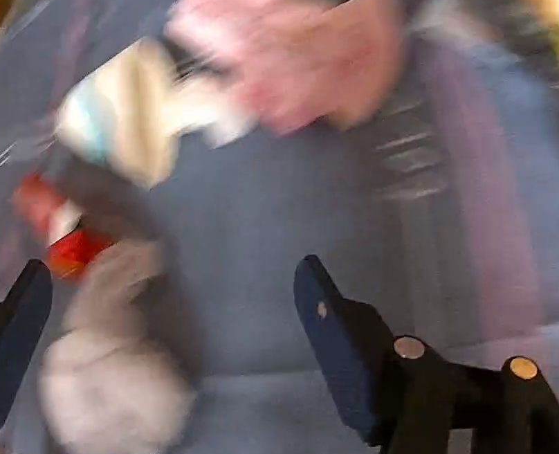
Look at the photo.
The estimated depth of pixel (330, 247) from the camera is 0.209 metres.
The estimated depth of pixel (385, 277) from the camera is 0.192 metres.
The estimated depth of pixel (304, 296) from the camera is 0.114 metres.
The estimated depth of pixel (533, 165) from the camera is 0.173 metres.
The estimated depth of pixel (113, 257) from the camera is 0.229 metres.
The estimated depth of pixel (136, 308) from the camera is 0.245 metres.
